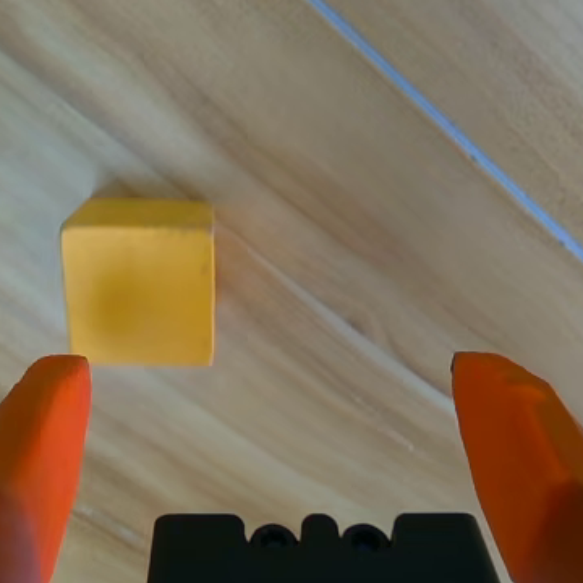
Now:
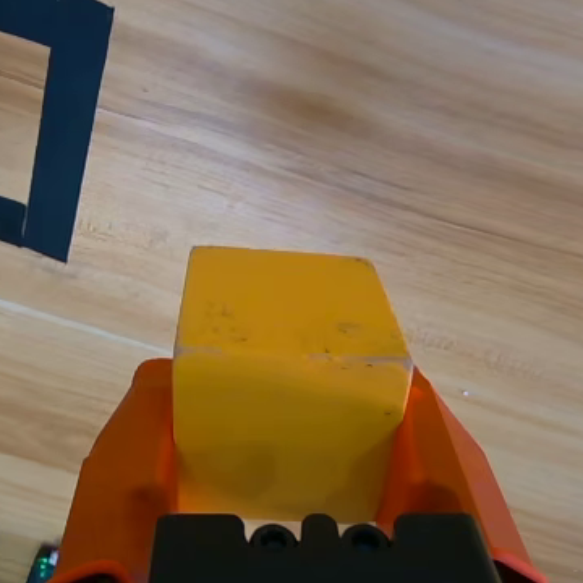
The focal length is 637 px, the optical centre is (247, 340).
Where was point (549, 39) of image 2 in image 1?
[317, 471]
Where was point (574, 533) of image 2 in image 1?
out of view
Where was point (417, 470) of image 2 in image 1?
on the gripper
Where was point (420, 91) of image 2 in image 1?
[198, 477]
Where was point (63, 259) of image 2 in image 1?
out of view
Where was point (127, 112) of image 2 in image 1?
out of view
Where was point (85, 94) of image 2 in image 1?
out of view
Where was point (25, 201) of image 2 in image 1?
out of view
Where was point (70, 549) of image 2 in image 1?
on the gripper
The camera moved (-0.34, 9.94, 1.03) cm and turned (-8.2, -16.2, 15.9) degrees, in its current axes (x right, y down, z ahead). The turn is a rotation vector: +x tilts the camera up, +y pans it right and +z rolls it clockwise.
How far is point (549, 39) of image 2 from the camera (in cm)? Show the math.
In image 1: (317, 471)
Lens distortion: small
Without the rotation = (317, 471) rotated by (8.2, 16.2, -15.9) degrees = (529, 334)
Shift in y = 334 - 39 = 295 px
Pixels from centre = 334 - 340 = -6 px
Depth = (focal length · move down - pixels from centre · move ahead) / shift = (637 · 9.94 - (-6) · 1.03) / 295 = (6331.78 - (-6.18)) / 295 = 6337.96 / 295 = 21.5 cm
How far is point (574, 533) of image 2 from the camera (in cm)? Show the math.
In image 1: out of view, so can't triangulate
Estimated depth ≈ 32.7 cm
